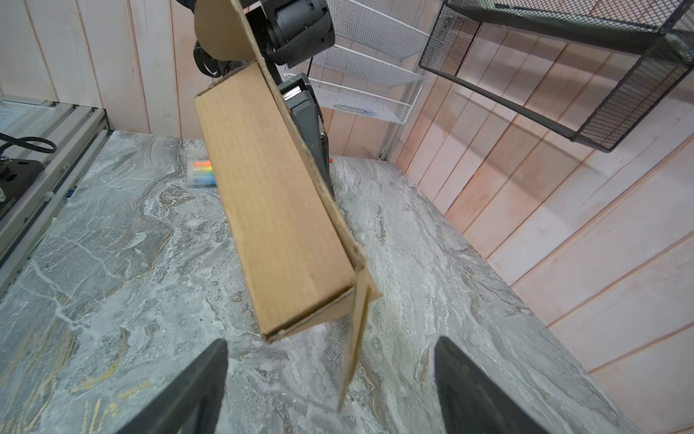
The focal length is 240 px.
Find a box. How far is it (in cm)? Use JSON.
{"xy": [309, 282], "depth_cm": 10.7}
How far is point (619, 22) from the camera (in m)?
0.301
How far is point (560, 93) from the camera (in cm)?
42.4
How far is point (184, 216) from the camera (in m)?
0.371
